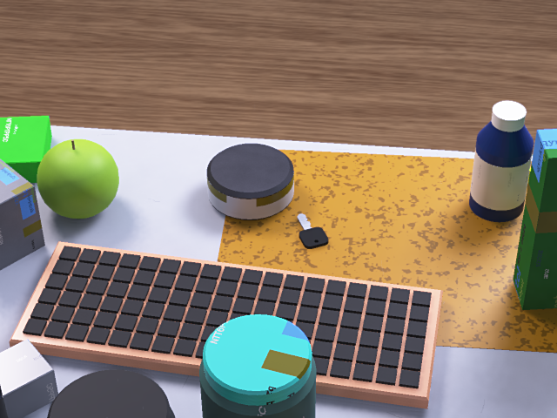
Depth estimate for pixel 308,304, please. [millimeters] 1066 mm
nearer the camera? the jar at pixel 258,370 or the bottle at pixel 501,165 the jar
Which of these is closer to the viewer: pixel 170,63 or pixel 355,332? pixel 355,332
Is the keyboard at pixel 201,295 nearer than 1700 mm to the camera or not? yes
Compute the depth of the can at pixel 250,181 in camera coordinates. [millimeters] 1167 mm
